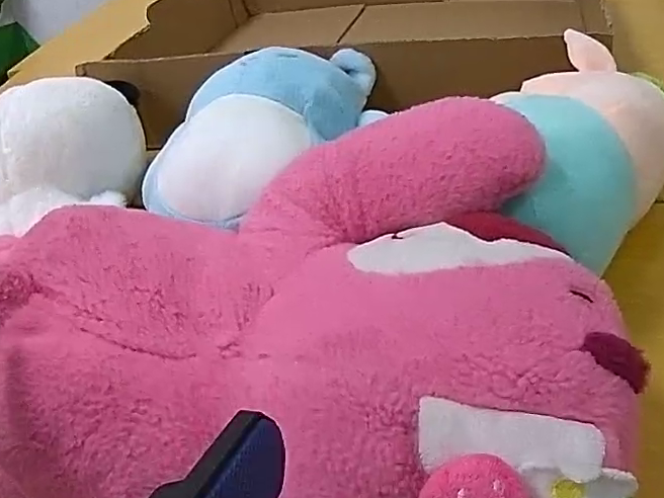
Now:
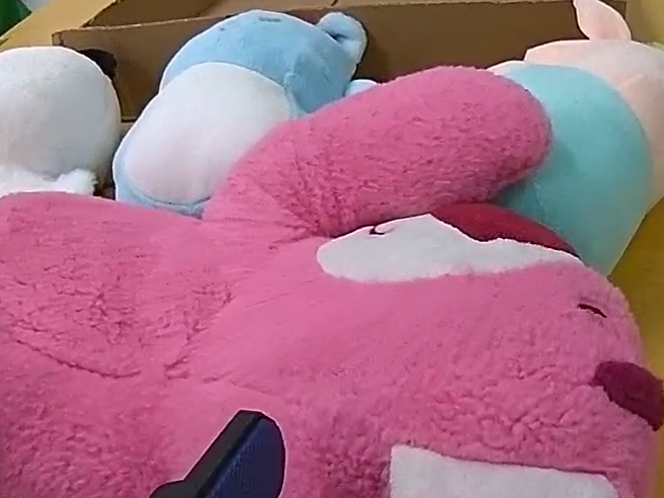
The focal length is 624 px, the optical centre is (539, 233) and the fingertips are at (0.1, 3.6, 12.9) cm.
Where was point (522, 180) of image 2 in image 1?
[522, 194]
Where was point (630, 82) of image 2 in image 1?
[616, 109]
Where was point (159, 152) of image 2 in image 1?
[190, 176]
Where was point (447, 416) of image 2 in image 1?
[464, 372]
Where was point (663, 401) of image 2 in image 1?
[642, 367]
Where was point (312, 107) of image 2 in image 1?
[331, 135]
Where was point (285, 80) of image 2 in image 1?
[305, 111]
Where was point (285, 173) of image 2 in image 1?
[316, 190]
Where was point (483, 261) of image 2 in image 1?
[489, 256]
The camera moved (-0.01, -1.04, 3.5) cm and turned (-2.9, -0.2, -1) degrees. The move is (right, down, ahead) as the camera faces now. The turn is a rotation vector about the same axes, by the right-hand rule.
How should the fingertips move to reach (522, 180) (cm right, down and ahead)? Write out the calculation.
In image 1: (522, 194)
Lens distortion: small
Without the rotation = (522, 194) rotated by (2.9, 0.2, 1) degrees = (525, 162)
Shift in y = 162 − 180 = -18 px
Pixels from centre = 162 − 233 = -71 px
Depth = (focal length × move down − pixels from centre × move ahead) / shift = (624 × (-1.04) − (-71) × 3.5) / (-18) = (-648.96 − (-248.5)) / (-18) = -400.46 / (-18) = 22.2 cm
Right of the camera = (x − centre x) × depth / focal length = (522 − 539) × 22.2 / 624 = -0.6 cm
Down from the camera = (y − centre y) × depth / focal length = (180 − 233) × 22.2 / 624 = -1.9 cm
From the fingertips = (right, down, depth) − fingertips = (-0.6, -1.9, 22.2) − (0.1, 3.6, 12.9) = (-0.7, -5.5, 9.3) cm
Between the fingers? no
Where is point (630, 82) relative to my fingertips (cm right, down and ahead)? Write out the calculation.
In image 1: (616, 109)
Lens distortion: small
Without the rotation = (616, 109) rotated by (2.9, 0.2, 1) degrees = (622, 77)
Shift in x = 622 − 630 = -8 px, too small to triangulate
Depth ≈ 27.8 cm
Right of the camera ≈ 4.1 cm
Down from the camera ≈ -6.9 cm
From the fingertips = (right, down, depth) − fingertips = (4.1, -6.9, 27.8) − (0.1, 3.6, 12.9) = (4.0, -10.5, 14.9) cm
Between the fingers? no
